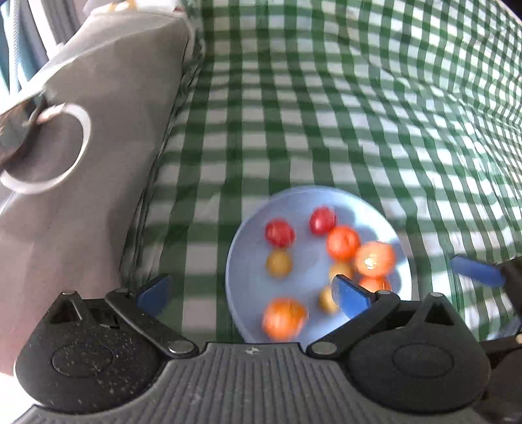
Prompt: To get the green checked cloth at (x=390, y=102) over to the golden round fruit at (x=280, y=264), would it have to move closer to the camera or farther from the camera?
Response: closer

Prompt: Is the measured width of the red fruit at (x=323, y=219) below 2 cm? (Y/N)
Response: N

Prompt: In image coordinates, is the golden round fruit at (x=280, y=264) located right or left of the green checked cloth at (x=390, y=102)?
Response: left

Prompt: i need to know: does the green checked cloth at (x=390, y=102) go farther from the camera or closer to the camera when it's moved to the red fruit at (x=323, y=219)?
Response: closer

